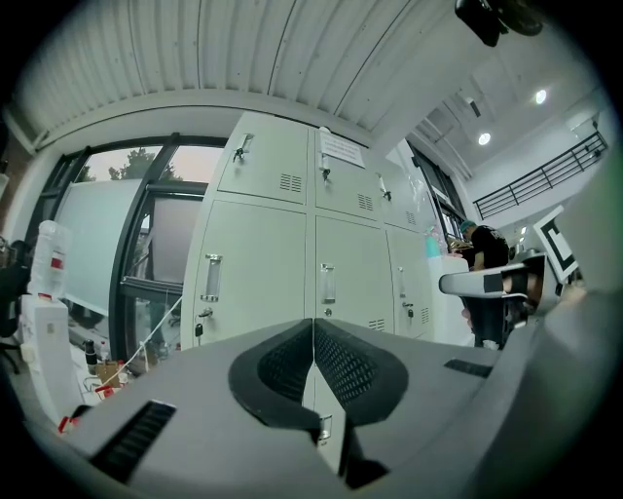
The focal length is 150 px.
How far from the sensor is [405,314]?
484 millimetres

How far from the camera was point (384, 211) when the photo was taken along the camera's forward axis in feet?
1.920

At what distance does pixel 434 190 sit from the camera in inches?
107.12

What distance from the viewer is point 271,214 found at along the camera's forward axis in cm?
40.2

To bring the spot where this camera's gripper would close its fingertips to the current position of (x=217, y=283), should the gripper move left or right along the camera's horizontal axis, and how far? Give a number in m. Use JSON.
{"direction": "left", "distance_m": 0.230}

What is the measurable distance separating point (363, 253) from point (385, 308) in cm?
20.7

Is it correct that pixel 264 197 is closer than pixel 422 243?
Yes

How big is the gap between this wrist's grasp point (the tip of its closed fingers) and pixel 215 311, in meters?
0.305

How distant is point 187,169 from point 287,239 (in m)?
1.618

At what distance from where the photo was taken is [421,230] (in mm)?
675

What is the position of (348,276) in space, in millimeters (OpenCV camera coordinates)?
(112, 90, 436)

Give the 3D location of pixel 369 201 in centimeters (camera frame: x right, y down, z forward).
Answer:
(23.3, -18.6, 56.6)

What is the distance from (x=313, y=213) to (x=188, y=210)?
1251 mm

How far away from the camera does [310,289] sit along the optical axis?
0.383 m

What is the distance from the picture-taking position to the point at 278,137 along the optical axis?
50.0cm

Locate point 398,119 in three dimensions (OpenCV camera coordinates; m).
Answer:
(0.935, -1.383, 1.161)

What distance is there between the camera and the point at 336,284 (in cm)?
41.5

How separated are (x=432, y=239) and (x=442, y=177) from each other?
5041 mm

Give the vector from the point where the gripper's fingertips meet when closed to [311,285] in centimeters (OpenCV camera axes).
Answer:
(-0.9, 5.0, 27.8)

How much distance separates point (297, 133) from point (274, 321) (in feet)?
2.321

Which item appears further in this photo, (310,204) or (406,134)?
(406,134)

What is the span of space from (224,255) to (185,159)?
5.614 ft

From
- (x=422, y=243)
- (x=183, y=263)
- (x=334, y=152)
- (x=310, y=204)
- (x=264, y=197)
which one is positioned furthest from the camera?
(x=183, y=263)

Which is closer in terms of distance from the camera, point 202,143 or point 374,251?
point 374,251

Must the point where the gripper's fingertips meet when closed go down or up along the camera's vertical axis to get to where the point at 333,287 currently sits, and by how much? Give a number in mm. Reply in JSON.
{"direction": "down", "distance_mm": 61}

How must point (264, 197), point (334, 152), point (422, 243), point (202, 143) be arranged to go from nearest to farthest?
1. point (264, 197)
2. point (334, 152)
3. point (422, 243)
4. point (202, 143)

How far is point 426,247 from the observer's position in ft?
2.226
